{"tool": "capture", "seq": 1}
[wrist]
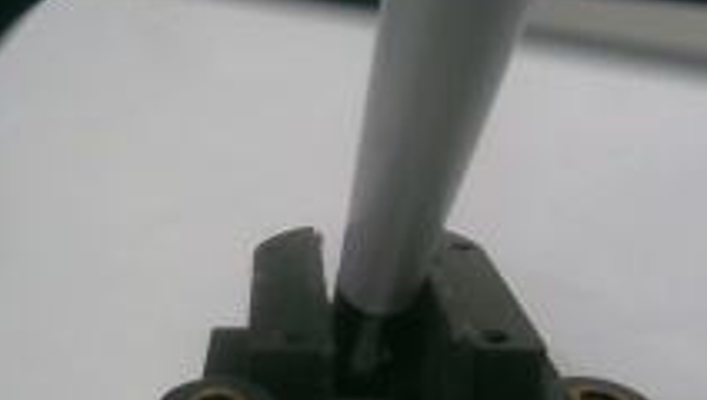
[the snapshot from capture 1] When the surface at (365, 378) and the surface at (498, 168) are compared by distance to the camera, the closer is the surface at (365, 378).
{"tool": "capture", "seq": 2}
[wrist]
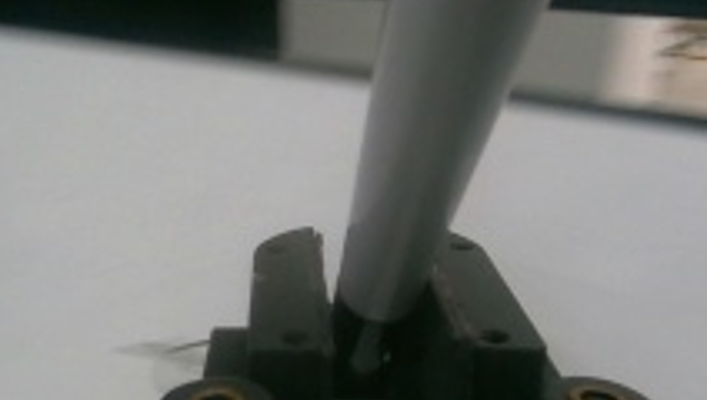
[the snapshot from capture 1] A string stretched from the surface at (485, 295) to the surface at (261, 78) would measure 0.111 metres.
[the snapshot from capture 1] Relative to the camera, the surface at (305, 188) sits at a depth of 0.155 metres.
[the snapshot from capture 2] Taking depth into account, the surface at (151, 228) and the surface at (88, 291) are 0.020 metres apart.
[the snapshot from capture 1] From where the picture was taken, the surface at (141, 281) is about 0.159 metres away.
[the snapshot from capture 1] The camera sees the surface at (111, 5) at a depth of 0.227 metres.
